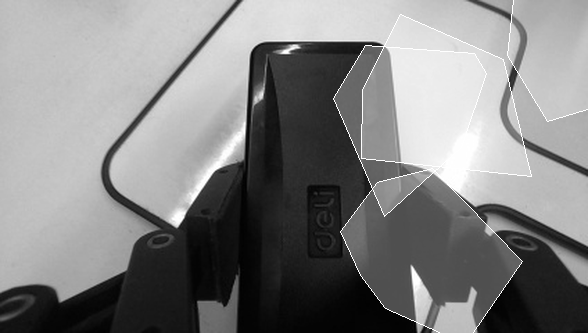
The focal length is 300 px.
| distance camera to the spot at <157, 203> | 0.136 m. |
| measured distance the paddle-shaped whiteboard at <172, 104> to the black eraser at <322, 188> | 0.106 m. |
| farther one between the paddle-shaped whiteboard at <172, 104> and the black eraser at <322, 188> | The paddle-shaped whiteboard. |
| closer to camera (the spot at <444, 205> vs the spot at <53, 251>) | The spot at <444, 205>. |
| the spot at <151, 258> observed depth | 0.060 m. |
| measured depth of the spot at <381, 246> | 0.080 m. |
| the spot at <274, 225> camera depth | 0.079 m. |
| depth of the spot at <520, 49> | 0.175 m. |
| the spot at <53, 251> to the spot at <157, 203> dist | 0.048 m. |
